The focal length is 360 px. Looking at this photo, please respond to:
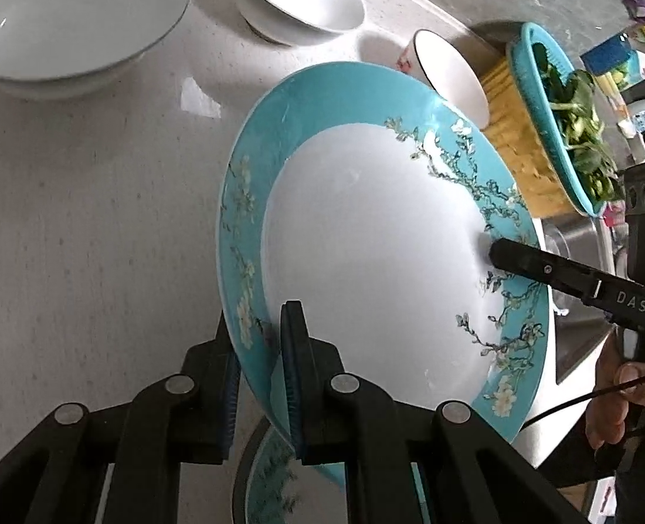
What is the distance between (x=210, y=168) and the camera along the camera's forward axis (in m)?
0.209

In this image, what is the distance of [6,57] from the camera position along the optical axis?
12.4cm

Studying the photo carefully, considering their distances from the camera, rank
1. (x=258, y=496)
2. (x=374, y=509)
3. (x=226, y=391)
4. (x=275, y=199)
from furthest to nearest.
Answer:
(x=258, y=496) > (x=275, y=199) > (x=226, y=391) > (x=374, y=509)

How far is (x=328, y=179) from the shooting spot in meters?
0.168

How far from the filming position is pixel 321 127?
168 millimetres

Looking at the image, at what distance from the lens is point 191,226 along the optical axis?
19.5 cm

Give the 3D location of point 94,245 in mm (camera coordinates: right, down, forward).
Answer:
(-119, -7, 165)

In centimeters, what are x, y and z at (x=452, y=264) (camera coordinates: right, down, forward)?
(7.7, 0.3, 20.5)

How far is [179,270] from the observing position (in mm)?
190

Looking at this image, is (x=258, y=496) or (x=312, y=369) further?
(x=258, y=496)

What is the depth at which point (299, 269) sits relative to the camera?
15.1 cm

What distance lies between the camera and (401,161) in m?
0.195

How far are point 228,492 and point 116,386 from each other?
0.106m

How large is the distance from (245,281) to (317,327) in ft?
0.141

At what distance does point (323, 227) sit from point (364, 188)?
0.112 ft

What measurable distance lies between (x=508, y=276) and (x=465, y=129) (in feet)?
0.317

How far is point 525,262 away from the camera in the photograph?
201 mm

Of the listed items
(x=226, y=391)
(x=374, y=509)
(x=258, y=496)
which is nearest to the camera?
(x=374, y=509)

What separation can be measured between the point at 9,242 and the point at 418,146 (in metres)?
0.236

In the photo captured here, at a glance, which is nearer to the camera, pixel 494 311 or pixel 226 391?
pixel 226 391

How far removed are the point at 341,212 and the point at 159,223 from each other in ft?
0.326

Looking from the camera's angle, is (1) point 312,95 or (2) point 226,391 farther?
(1) point 312,95

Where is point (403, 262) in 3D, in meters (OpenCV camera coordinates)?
(0.042, 0.000, 0.187)
